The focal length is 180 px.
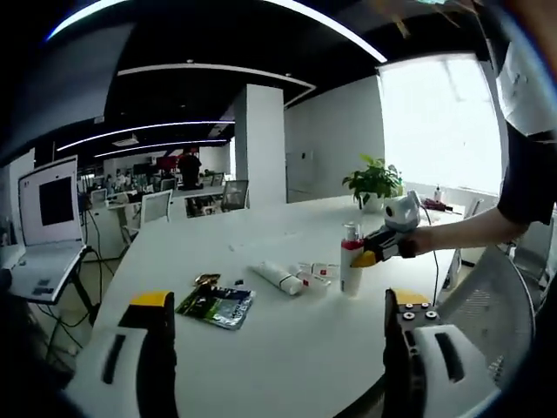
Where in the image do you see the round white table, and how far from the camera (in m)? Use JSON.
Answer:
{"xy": [287, 366], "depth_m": 0.199}

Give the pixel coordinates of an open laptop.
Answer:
(44, 228)

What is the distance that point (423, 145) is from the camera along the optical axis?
5.793ft

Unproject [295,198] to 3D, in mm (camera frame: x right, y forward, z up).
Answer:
(307, 4108, 223)

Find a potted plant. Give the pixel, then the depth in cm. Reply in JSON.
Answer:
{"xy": [374, 180], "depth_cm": 97.3}

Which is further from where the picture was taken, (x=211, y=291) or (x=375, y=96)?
(x=375, y=96)

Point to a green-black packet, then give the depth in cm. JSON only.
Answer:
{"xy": [216, 305], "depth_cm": 33.5}

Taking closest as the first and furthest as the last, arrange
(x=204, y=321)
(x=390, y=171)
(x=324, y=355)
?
(x=324, y=355) → (x=204, y=321) → (x=390, y=171)

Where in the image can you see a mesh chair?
[491,296]

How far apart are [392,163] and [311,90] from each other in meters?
2.26

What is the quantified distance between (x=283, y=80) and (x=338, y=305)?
3756mm

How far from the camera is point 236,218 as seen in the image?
103.6 centimetres

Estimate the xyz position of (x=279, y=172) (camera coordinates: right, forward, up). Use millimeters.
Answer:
(-36, 3328, 661)

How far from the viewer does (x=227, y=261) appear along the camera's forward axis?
53.9cm

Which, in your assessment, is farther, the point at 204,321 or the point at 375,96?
the point at 375,96

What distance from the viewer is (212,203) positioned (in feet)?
9.01

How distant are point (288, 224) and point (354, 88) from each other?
2.89 metres

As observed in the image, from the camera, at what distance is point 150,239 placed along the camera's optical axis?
0.71 meters

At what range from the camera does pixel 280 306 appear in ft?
1.12

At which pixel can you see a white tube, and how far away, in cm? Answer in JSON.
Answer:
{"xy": [278, 278], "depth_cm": 40.9}

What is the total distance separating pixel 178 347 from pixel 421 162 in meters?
2.73

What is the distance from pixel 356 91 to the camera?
7.970 feet

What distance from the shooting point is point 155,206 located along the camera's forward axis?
1505 millimetres
